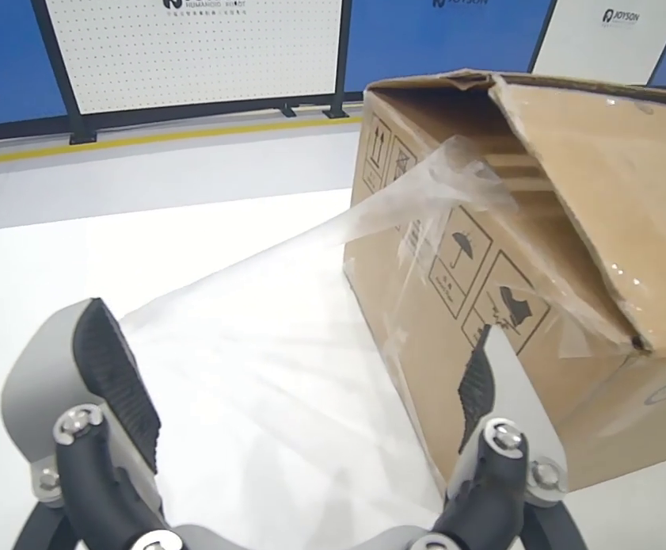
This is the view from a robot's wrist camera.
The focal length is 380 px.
In camera coordinates, the point at <233, 364> has a depth of 28 centimeters.
As far as I can tell, the point at <61, 327> is 9 centimeters from the camera.
From where the picture was taken, the point at <557, 341> is about 14 centimeters away.
The range from the camera to the point at <291, 494> is 22 centimeters.
Of the point at <253, 73> and the point at <293, 540>, the lower depth value goes to the point at <293, 540>.
In this image, the depth of the point at <410, 138> is roughly 22 centimeters.
The 3D distance between the point at <253, 73> and the point at <410, 138> comes to 238 centimeters.
The point at <291, 494> and the point at <557, 341> sit about 17 centimeters from each other.
